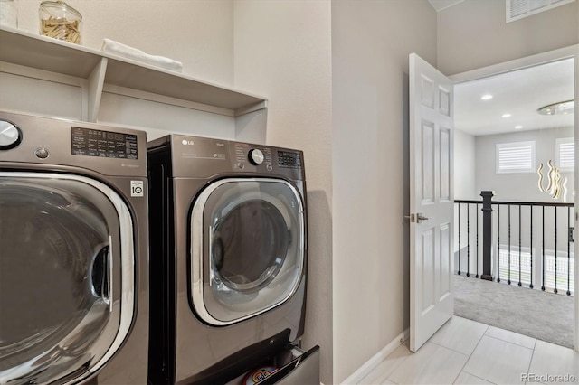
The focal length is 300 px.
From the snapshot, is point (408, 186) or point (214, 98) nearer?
point (214, 98)

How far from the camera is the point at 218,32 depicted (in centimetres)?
210

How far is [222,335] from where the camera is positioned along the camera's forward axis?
46.7 inches

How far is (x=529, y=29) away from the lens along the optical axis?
219 centimetres

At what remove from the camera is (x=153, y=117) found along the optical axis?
1748mm

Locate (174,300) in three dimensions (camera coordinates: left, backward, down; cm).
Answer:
(41, -107, 39)

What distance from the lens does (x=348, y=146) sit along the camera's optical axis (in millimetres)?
1696

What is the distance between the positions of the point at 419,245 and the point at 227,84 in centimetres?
176

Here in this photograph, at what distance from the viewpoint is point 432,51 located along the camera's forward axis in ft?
8.45

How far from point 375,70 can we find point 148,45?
4.52ft

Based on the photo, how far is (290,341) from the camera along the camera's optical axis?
1483 mm

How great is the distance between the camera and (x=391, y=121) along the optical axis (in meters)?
2.07

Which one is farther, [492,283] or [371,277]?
[492,283]

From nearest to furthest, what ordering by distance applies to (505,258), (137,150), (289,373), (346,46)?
(137,150) → (289,373) → (346,46) → (505,258)

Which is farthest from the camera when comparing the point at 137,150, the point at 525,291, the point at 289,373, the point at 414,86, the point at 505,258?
the point at 505,258

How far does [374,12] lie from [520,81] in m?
3.23

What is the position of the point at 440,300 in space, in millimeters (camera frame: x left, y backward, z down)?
(-1189, -2367, 854)

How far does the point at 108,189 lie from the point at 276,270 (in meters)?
0.79

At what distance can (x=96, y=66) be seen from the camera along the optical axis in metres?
1.36

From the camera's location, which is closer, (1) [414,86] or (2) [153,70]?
(2) [153,70]

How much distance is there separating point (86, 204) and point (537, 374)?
8.30 ft

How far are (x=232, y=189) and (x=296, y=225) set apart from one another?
1.34 ft

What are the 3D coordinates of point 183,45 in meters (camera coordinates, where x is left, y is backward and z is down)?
(0.67, -1.90, -0.93)
